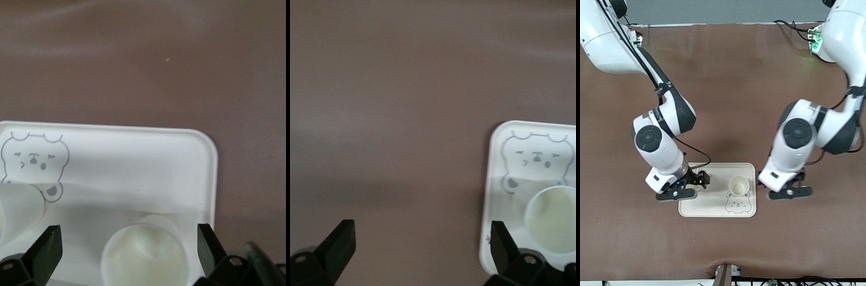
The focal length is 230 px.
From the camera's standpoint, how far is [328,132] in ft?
1.119

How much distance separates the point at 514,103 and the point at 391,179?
0.685 feet

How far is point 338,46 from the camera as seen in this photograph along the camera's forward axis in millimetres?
340

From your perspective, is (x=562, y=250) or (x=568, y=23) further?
(x=568, y=23)

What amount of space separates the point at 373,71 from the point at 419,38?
0.081 m

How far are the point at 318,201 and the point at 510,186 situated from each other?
0.922ft

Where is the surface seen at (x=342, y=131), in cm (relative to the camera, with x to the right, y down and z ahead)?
(-13.2, -1.7, 34.0)

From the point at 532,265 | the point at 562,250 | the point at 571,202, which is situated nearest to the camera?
the point at 532,265

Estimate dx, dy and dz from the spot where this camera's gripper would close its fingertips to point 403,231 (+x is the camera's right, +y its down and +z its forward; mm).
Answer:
(-36, 66, 172)

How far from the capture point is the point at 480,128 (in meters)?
0.329

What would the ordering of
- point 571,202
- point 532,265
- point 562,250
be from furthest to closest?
point 571,202
point 562,250
point 532,265

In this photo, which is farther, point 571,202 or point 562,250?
point 571,202

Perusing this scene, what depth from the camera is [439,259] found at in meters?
0.333

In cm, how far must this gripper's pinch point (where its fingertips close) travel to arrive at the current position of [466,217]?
18.1

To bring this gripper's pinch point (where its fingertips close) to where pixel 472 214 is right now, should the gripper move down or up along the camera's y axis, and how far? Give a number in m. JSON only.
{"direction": "down", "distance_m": 0.038}

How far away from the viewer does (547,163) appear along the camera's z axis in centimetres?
32.2

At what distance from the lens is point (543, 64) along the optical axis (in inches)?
12.76

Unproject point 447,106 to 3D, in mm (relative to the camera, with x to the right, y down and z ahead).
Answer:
(22, -52, 331)

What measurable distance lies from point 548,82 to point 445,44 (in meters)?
0.156

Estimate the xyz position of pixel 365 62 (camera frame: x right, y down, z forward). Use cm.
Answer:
(-9.7, -11.6, 33.8)

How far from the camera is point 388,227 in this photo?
1.105ft

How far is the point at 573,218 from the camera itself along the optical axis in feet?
1.048

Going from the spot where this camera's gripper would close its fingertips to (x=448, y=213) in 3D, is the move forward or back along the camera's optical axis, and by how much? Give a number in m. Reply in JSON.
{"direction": "forward", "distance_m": 0.168}

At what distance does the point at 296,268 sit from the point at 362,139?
251 millimetres

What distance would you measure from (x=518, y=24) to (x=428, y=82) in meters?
0.153

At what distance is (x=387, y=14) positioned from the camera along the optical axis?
13.21 inches
